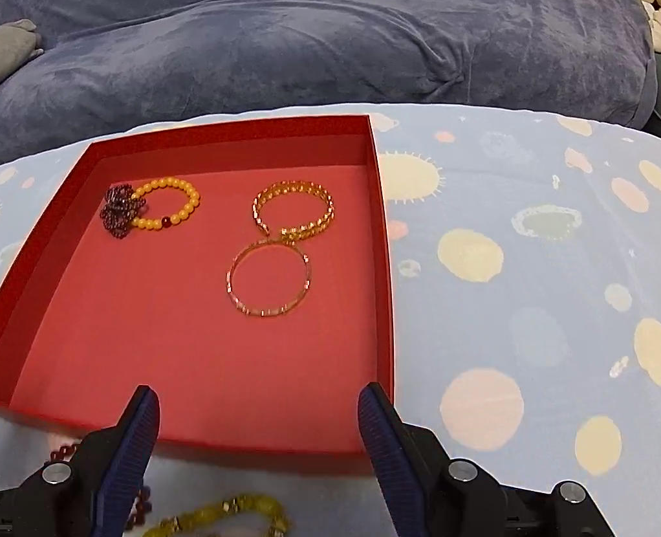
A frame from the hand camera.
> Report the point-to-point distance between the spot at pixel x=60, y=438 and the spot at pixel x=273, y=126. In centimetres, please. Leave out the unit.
26.4
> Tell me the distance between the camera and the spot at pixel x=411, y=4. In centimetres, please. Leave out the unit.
79.9
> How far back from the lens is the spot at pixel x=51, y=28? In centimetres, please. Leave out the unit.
94.6
